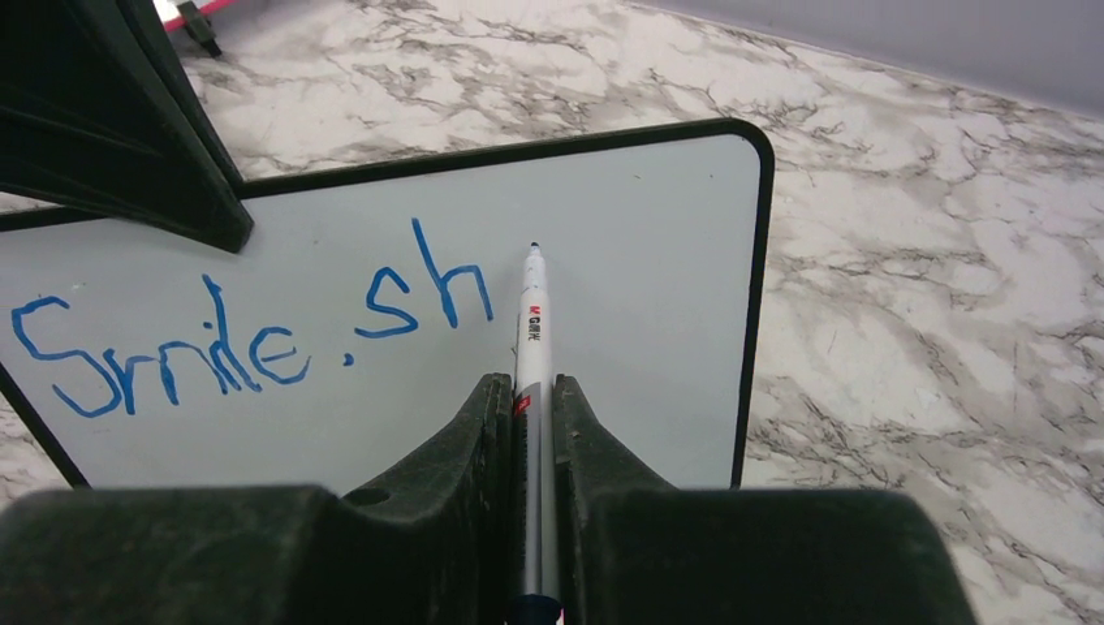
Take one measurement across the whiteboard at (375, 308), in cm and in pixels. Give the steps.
True size: about 28.3 cm
Opposite edges: (11, 315), (758, 302)
Size in the image = sqrt((758 - 11)^2 + (315 - 302)^2) = 747 px
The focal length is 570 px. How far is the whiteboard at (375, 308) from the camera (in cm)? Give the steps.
Distance = focal length * true size / size in the image = 570 * 28.3 / 747 = 21.6 cm
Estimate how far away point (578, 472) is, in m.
0.08
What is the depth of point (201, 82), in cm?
46.4
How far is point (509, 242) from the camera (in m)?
0.21
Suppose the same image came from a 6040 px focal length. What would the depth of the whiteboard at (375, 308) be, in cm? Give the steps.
Distance = focal length * true size / size in the image = 6040 * 28.3 / 747 = 228.8 cm
